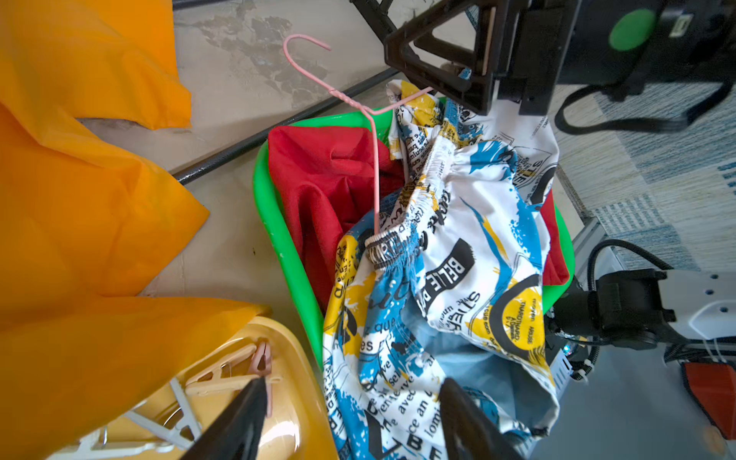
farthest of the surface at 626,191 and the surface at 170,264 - the surface at 626,191
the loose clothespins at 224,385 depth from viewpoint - 21.7 centimeters
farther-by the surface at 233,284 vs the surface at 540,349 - 6.1 centimeters
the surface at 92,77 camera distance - 20.9 centimeters
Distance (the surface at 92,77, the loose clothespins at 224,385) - 26.2 centimeters
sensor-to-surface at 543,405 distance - 16.6 centimeters
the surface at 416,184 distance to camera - 21.9 centimeters
